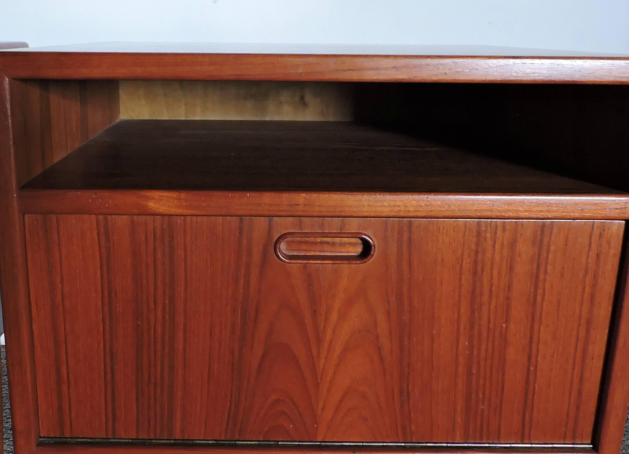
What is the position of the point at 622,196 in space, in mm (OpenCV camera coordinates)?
(218, -21, 517)

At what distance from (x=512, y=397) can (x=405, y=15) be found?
754 millimetres

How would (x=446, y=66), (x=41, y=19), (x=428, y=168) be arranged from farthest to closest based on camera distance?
(x=41, y=19) → (x=428, y=168) → (x=446, y=66)

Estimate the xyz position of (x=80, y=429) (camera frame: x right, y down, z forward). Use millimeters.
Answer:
(-188, 162, 540)

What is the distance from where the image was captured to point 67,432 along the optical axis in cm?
54

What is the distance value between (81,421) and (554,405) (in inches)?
14.8

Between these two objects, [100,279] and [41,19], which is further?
[41,19]

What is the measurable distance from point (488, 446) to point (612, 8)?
88cm

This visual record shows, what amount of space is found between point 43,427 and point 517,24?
0.97 metres

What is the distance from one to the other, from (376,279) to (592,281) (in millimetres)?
160

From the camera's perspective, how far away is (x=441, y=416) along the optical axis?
560 mm

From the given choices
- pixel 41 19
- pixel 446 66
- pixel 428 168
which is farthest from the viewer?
pixel 41 19

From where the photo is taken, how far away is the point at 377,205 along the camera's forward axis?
0.50 meters

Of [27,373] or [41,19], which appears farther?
[41,19]

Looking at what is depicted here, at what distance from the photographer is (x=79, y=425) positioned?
1.77 ft

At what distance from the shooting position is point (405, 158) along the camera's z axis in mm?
655

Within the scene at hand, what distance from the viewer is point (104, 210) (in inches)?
19.1

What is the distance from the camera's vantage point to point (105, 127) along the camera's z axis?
82 cm

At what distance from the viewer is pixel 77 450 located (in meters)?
0.54

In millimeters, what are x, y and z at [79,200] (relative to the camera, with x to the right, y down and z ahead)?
(-167, -19, 481)

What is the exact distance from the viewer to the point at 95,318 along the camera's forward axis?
51 centimetres

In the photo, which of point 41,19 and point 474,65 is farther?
point 41,19
